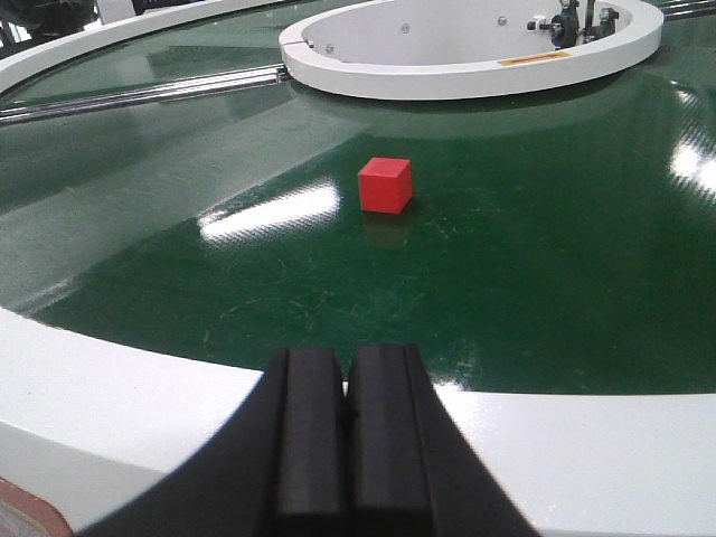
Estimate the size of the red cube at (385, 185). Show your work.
Physical size ≈ 4.9 cm
Edge pixels: (385, 157), (385, 213)
Size in pixels = 213 - 157 = 56 px
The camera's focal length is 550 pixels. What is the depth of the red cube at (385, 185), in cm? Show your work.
Distance = focal length * physical size / size in pixels = 550 * 4.9 / 56 = 48.1 cm
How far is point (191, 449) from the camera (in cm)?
24.0
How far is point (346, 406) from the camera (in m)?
0.094
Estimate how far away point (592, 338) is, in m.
0.313
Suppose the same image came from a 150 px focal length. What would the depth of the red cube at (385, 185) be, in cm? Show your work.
Distance = focal length * physical size / size in pixels = 150 * 4.9 / 56 = 13.1 cm
